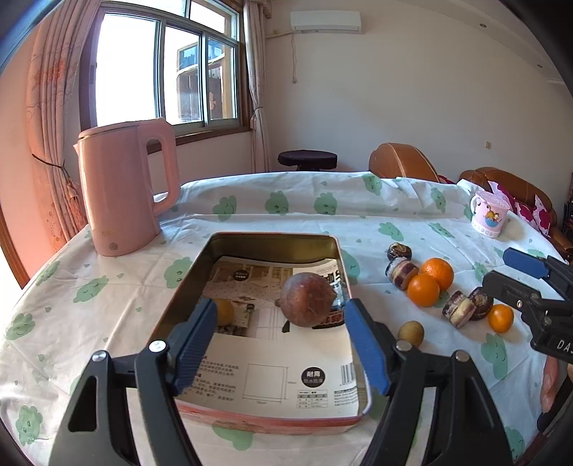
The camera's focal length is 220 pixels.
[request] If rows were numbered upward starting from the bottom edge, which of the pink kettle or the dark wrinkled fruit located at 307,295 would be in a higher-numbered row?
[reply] the pink kettle
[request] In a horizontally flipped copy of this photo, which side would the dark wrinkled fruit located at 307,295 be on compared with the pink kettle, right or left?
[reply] left
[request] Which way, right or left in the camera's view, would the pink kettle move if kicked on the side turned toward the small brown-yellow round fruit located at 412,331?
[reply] left
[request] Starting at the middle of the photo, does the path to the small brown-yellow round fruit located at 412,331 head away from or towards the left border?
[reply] away from
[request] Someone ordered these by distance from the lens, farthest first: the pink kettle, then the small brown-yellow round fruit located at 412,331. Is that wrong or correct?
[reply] correct
